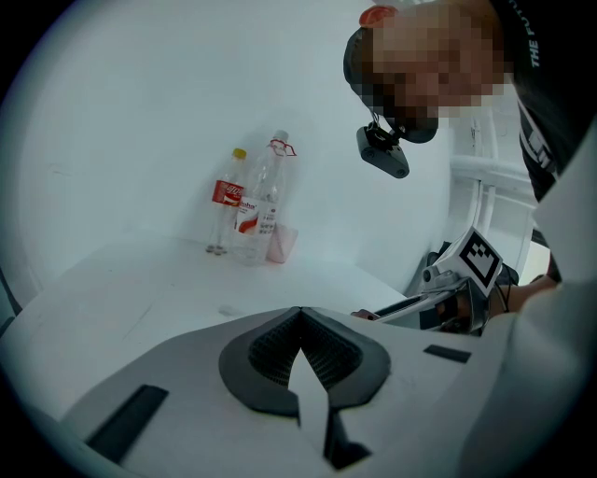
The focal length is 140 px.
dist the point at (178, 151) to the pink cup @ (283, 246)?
14 inches
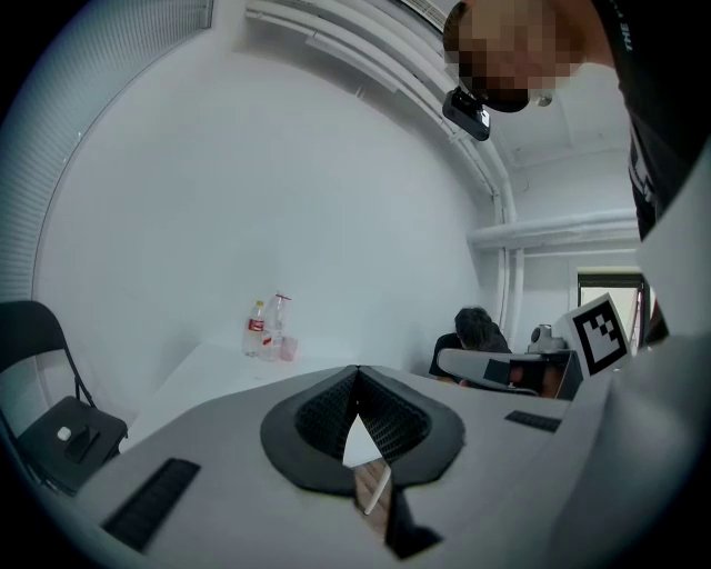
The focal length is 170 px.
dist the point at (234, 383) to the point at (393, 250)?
42 inches
